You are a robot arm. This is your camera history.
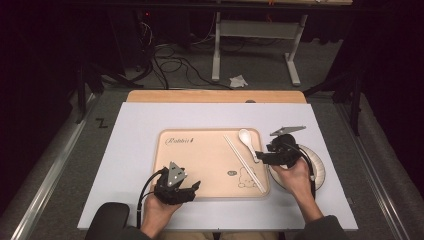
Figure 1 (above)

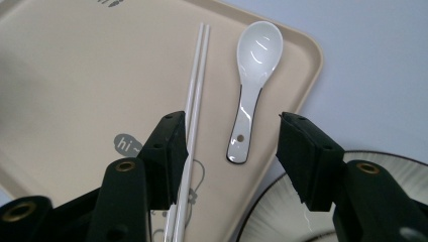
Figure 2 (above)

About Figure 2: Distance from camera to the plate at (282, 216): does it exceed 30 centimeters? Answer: No
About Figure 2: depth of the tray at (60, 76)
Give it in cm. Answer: 23.6
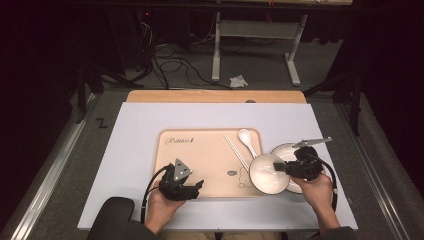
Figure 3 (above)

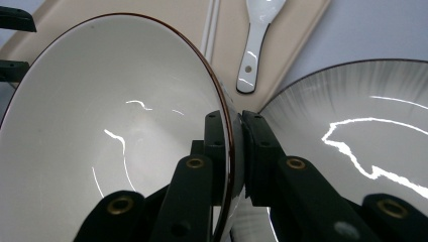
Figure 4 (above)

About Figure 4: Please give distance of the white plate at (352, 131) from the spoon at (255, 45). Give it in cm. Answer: 10.5
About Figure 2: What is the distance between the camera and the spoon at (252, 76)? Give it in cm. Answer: 20.2
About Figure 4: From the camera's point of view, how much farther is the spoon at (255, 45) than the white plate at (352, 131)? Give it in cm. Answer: 4.1
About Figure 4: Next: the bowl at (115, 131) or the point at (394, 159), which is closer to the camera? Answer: point at (394, 159)
